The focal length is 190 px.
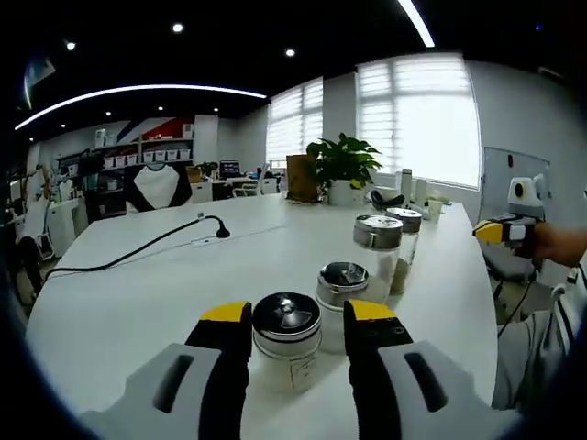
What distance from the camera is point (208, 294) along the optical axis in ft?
0.790

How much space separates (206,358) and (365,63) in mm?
3273

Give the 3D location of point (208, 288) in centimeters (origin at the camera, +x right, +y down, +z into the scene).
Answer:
(-13.8, 10.7, 25.6)

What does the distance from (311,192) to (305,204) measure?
85 millimetres

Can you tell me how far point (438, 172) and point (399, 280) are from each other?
2220 mm

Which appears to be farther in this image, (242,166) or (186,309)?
(242,166)

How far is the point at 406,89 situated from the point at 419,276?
2.581m

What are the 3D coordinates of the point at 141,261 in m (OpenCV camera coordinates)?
(-0.333, 0.092, 0.297)

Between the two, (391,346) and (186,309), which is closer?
(391,346)

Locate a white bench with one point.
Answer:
[138, 302]

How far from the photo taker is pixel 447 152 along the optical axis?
5.400 ft

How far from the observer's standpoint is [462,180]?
1571 mm

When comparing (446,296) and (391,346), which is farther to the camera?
(446,296)

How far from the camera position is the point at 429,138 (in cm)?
176.7

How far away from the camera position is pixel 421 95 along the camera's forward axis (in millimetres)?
1678

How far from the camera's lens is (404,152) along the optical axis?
6.732ft

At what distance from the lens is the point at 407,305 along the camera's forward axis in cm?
21.9

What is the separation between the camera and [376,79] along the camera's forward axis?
2048 mm
